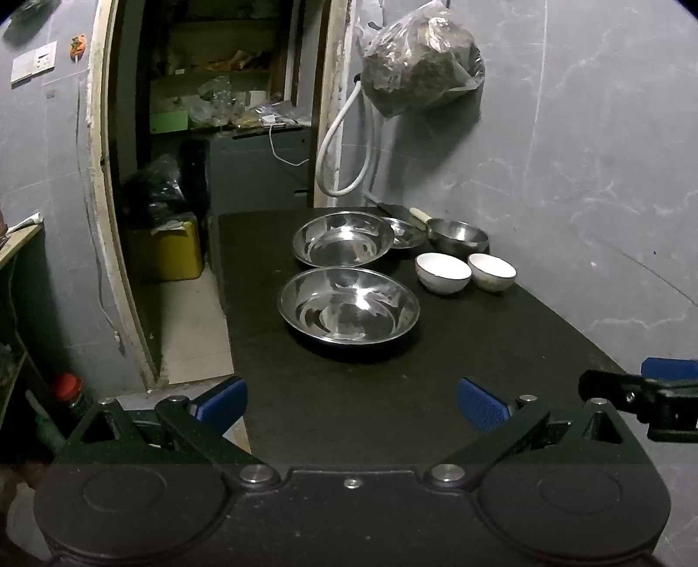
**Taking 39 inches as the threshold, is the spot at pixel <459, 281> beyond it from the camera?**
No.

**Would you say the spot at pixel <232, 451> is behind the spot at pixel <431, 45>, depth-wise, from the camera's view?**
No.

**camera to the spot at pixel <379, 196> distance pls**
38.2 inches.

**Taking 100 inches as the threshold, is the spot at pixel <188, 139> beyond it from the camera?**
No.

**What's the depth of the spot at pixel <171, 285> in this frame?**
68.9 inches.

